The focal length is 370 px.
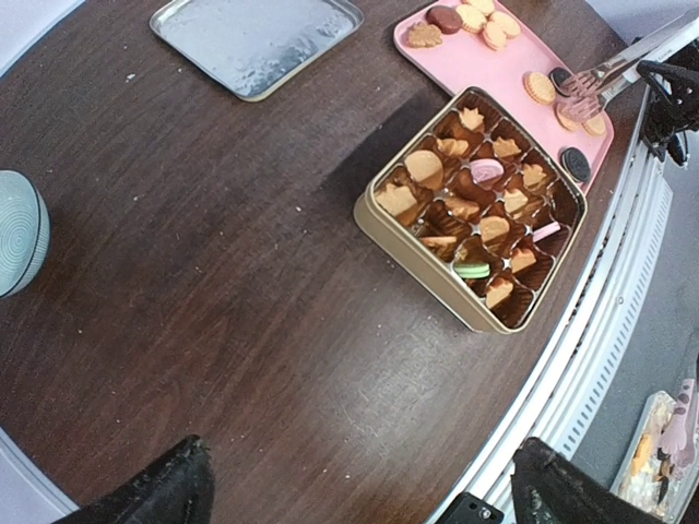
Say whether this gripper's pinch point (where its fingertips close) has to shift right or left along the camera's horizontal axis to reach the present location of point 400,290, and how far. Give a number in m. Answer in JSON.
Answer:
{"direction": "right", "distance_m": 0.036}

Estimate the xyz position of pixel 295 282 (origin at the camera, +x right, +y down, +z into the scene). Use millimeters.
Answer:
(-55, 8, 313)

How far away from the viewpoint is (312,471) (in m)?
0.29

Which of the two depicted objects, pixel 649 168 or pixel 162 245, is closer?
pixel 162 245

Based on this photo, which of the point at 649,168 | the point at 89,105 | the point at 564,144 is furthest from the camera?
the point at 649,168

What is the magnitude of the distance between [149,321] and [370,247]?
20.8 cm

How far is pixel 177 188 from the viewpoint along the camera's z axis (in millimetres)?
299

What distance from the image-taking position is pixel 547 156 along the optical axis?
13.07 inches

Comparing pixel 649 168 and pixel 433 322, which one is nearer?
pixel 433 322

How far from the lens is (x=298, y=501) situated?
287 mm

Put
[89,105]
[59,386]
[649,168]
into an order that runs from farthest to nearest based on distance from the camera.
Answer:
[649,168] → [89,105] → [59,386]

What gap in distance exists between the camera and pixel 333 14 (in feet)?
1.17

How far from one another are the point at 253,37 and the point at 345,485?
46.1cm

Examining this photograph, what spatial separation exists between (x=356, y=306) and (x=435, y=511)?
22.6cm

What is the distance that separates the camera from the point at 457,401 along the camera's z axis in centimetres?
33.4

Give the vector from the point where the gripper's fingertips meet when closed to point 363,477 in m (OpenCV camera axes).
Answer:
(0.003, 0.135, 0.211)

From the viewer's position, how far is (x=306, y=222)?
12.67 inches

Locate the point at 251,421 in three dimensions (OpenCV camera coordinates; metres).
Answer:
(-0.092, 0.127, 0.289)

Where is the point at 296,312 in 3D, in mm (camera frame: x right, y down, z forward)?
(-53, 34, 310)

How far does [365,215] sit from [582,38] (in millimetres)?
558

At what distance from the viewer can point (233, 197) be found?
310mm

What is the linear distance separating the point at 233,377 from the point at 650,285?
554mm

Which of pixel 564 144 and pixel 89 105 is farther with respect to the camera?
pixel 564 144

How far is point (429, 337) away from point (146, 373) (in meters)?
0.26

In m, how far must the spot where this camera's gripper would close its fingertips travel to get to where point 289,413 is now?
0.22

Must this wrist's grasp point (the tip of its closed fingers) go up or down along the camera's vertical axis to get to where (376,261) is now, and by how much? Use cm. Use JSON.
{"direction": "up", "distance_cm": 6.3}

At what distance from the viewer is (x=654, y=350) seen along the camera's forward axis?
413mm
